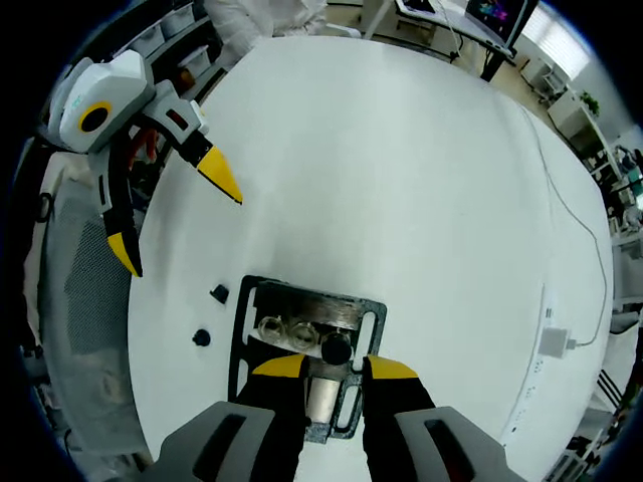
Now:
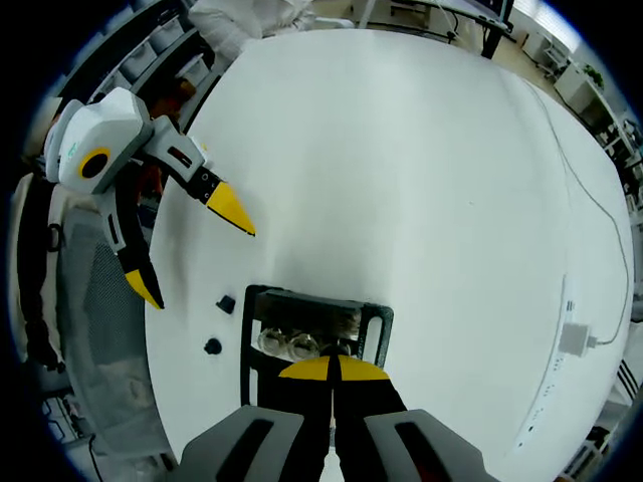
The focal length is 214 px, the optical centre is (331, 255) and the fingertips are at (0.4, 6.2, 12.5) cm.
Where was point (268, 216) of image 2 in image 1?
[263, 203]
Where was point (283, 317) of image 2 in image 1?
[285, 304]
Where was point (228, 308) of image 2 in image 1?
[221, 297]
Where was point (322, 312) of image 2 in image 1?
[322, 302]
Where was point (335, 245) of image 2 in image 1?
[329, 240]
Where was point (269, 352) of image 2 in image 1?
[269, 341]
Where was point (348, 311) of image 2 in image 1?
[347, 302]
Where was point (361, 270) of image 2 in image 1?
[352, 265]
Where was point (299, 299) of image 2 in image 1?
[299, 289]
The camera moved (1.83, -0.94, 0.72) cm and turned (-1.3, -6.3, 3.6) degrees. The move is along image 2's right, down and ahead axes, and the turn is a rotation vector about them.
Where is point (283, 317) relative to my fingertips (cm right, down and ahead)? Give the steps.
In image 1: (285, 304)
Lens distortion: small
Without the rotation = (285, 304) rotated by (1.3, 6.3, -3.6) degrees = (312, 300)
Disparity in x = 312 - 283 = 29 px
Pixels from centre = 312 - 331 = -19 px
Depth = (focal length * move right - pixels from centre * move ahead) / disparity = (214 * 1.83 - (-19) * 0.72) / 29 = (391.62 - (-13.68)) / 29 = 405.3 / 29 = 14.0 cm
Right of the camera: about -3.3 cm
Down from the camera: about 4.3 cm
From the fingertips = (right, down, depth) - fingertips = (-3.3, 4.3, 14.0) - (0.4, 6.2, 12.5) = (-3.7, -1.9, 1.5) cm
Would the fingertips close on that exact spot? no
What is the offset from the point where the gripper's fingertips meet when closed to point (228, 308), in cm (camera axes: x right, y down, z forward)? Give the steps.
In image 1: (221, 297)
Lens distortion: large, but it has little effect on this depth
Without the rotation = (221, 297) rotated by (1.3, 6.3, -3.6) degrees = (252, 296)
Disparity in x = 252 - 228 = 24 px
Pixels from centre = 252 - 331 = -79 px
Depth = (focal length * move right - pixels from centre * move ahead) / disparity = (214 * 1.83 - (-79) * 0.72) / 24 = (391.62 - (-56.88)) / 24 = 448.5 / 24 = 18.7 cm
Right of the camera: about -10.1 cm
Down from the camera: about 5.2 cm
From the fingertips = (right, down, depth) - fingertips = (-10.1, 5.2, 18.7) - (0.4, 6.2, 12.5) = (-10.5, -1.0, 6.2) cm
Would the fingertips close on that exact spot? no
